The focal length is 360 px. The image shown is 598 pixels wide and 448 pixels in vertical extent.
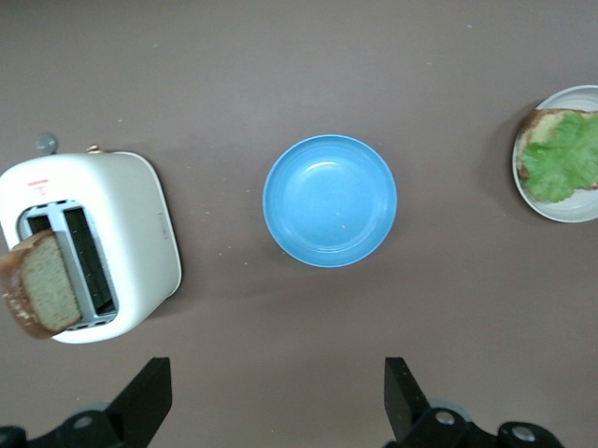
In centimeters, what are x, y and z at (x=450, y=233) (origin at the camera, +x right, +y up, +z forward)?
(23.6, -0.9, 57.4)

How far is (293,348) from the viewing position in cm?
60.8

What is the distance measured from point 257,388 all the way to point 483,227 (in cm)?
46.2

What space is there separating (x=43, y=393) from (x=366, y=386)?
0.558m

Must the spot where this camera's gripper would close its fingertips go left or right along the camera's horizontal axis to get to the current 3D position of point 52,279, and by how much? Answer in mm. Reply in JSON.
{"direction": "left", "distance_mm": 263}

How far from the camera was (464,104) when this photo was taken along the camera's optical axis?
53.8 centimetres

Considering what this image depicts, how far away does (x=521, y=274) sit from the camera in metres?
0.588

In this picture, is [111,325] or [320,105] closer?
[111,325]

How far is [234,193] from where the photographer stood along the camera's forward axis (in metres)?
0.560

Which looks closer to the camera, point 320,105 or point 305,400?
point 320,105

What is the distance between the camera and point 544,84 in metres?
0.533

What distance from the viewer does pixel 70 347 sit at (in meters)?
0.605

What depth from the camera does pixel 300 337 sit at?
1.982 feet

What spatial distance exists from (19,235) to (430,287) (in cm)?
56.7

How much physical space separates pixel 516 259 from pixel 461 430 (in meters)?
0.572

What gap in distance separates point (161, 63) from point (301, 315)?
44.1 centimetres

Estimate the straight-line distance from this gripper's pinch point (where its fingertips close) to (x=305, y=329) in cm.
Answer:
45.1

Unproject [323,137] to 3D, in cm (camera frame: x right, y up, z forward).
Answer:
(3.1, 13.1, 52.4)

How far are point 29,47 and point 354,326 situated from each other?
0.645 metres

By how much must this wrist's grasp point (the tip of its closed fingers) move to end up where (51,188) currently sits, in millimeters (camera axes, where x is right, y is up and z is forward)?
(-265, 106, 230)

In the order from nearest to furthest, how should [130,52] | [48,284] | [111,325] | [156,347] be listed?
[48,284]
[111,325]
[130,52]
[156,347]

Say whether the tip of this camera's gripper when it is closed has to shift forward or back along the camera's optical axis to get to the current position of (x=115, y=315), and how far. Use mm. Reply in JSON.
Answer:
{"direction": "forward", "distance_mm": 261}

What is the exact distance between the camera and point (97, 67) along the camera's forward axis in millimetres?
523

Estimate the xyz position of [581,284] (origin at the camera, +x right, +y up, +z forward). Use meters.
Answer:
(0.461, -0.093, 0.591)

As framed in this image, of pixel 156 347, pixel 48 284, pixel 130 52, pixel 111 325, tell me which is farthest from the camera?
pixel 156 347

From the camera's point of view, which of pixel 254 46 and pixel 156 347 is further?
pixel 156 347

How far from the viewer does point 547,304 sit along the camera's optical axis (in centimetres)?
59.8
